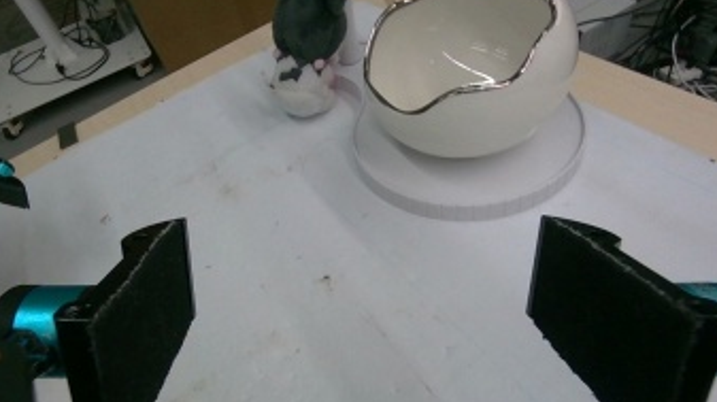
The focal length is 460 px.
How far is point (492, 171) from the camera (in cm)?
30.8
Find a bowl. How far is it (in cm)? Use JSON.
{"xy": [473, 43], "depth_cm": 34.0}
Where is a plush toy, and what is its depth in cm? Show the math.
Position in the image: (307, 20)
Edge pixels: (276, 42), (340, 45)
Size in the image = √((340 - 276)² + (45 - 42)²) = 64 px
Real size ≈ 5.2 cm
Distance = focal length · real size / size in the image = 460 · 5.2 / 64 = 37.4 cm
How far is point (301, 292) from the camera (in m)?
0.298
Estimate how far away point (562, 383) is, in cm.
22.9
